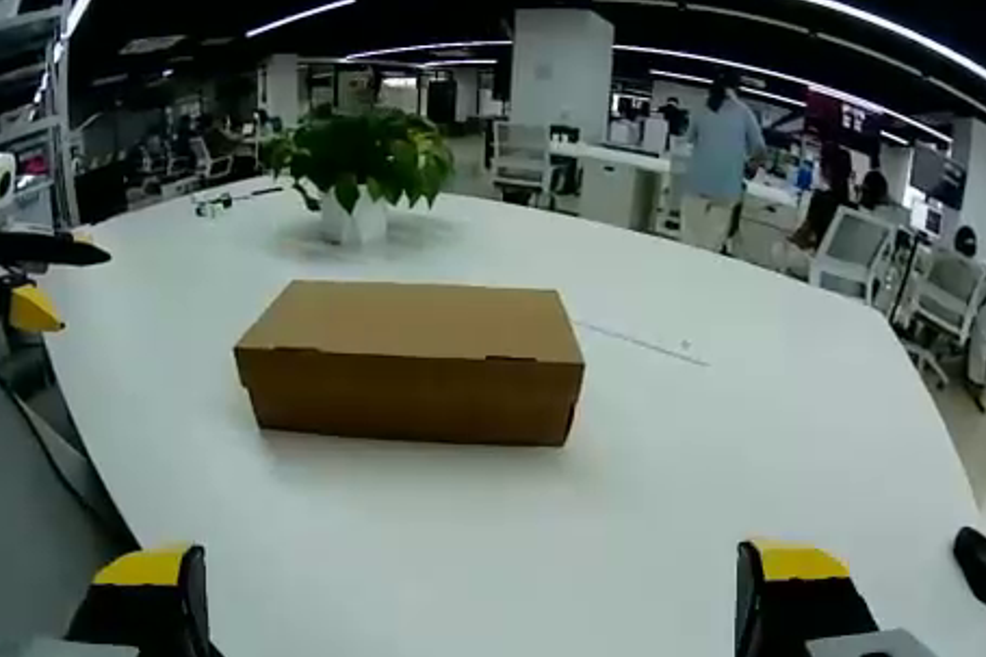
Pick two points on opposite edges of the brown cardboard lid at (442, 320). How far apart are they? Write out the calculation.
True span ≈ 29.6 cm
Opposite edges: (262, 313), (572, 326)
Span in pixels = √((572 − 262)² + (326 − 313)²) = 310 px
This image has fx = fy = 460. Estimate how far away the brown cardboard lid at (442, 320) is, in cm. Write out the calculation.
Distance = focal length × true span ÷ span in pixels = 460 × 29.6 ÷ 310 = 43.9 cm
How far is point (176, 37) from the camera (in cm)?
427.5
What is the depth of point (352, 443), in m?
0.400
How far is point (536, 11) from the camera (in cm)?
463.0
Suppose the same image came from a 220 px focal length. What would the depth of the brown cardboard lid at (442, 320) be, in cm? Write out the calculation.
Distance = focal length × true span ÷ span in pixels = 220 × 29.6 ÷ 310 = 21.0 cm
